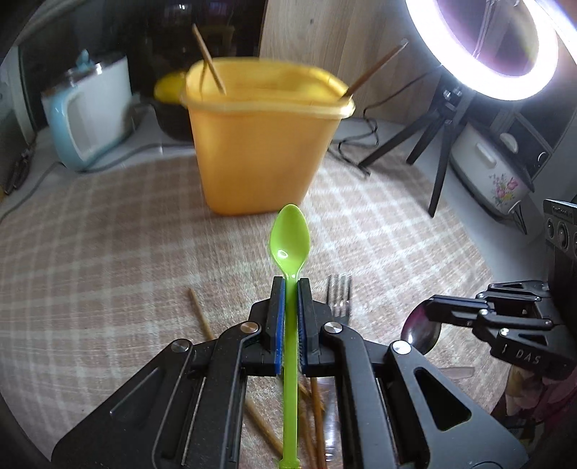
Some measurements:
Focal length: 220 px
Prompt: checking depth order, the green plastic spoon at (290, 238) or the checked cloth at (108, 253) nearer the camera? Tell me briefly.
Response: I'd say the green plastic spoon.

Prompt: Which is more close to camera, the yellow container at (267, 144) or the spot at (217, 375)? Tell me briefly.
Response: Pretty sure it's the spot at (217, 375).

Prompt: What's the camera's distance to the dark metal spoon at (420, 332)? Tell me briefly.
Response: 14.3cm, roughly.

